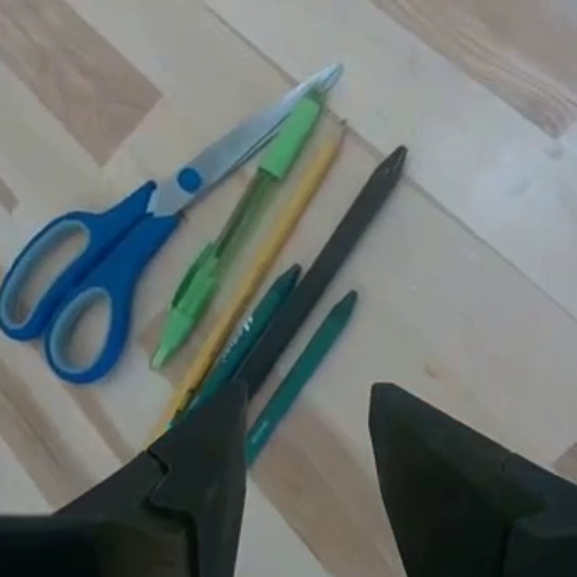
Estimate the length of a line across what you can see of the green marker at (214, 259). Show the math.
True size ≈ 14.0 cm
Edge pixels: (151, 365), (316, 90)
Apparent size = √((316 − 151)² + (365 − 90)²) = 321 px
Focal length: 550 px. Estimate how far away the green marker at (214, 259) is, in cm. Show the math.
Distance from the camera = focal length × true size ÷ apparent size = 550 × 14.0 ÷ 321 = 24.0 cm
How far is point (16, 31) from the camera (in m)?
0.29
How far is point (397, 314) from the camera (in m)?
0.22
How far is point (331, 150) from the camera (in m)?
0.23
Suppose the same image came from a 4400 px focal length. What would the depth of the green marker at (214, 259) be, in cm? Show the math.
Distance from the camera = focal length × true size ÷ apparent size = 4400 × 14.0 ÷ 321 = 191.9 cm
